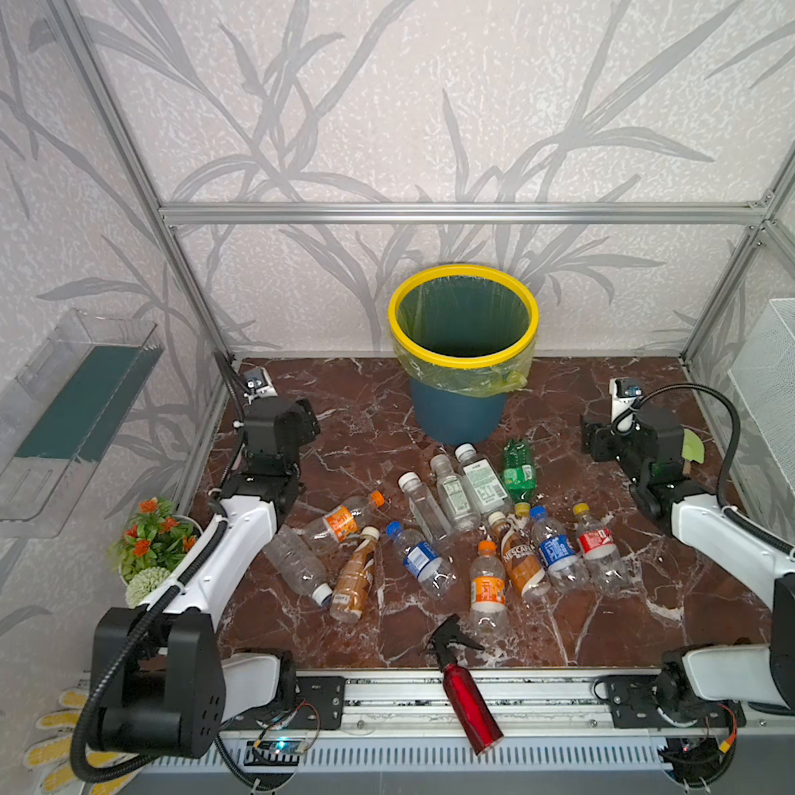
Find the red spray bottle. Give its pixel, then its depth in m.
(464, 698), 0.729 m
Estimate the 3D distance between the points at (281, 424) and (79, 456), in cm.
24.6
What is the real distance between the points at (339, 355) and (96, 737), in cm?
94.4
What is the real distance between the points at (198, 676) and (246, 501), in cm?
20.9
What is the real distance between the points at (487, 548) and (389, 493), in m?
0.233
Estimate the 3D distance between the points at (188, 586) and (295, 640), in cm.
42.2
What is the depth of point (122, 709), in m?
0.413
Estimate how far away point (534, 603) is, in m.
0.851
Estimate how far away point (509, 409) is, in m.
1.133
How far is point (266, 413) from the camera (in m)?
0.645
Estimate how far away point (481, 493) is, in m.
0.946
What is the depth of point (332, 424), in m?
1.105
